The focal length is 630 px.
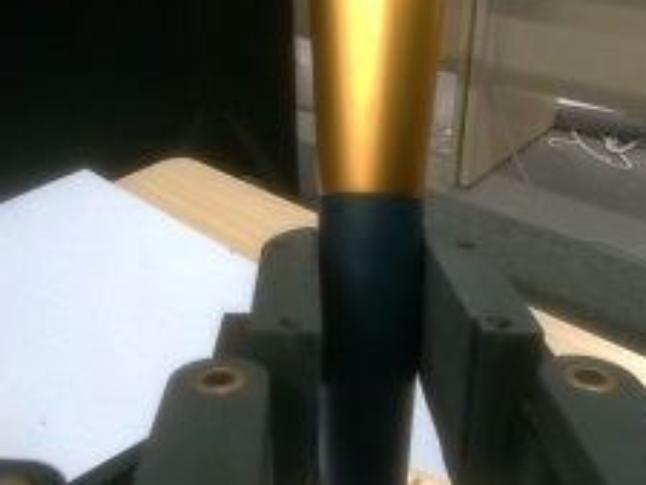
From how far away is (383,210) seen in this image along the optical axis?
84mm

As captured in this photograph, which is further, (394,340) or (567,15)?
(567,15)

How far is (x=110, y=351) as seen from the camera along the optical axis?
35.4 centimetres

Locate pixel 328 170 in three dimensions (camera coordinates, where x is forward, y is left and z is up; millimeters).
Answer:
(85, -1, 10)

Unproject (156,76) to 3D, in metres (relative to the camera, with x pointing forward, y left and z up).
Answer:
(1.077, 0.290, 0.290)

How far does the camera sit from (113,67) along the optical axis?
3.248 ft

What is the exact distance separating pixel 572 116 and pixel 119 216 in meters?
2.035

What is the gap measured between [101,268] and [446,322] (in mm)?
375

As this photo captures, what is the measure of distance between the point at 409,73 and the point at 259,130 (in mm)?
1304

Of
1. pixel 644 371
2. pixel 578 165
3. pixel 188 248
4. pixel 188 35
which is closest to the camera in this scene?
pixel 644 371

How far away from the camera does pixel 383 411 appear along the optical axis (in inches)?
3.65

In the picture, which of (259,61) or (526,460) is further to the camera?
(259,61)

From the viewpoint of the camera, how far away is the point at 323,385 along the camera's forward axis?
9.3cm

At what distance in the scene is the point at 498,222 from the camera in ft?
5.797

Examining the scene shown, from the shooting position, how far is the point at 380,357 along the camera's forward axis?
0.295 ft

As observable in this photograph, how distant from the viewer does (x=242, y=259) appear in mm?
425

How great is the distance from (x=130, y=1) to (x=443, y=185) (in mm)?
1205

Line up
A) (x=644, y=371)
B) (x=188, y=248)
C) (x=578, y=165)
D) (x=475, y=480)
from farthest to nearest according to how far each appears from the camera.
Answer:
(x=578, y=165)
(x=188, y=248)
(x=644, y=371)
(x=475, y=480)

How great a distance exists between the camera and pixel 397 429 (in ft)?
0.311

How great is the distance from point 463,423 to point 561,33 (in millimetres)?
1677

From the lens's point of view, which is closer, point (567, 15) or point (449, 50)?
point (567, 15)

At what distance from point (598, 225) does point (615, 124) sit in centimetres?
59.4

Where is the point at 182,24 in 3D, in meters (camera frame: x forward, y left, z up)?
(1.085, 0.247, 0.383)
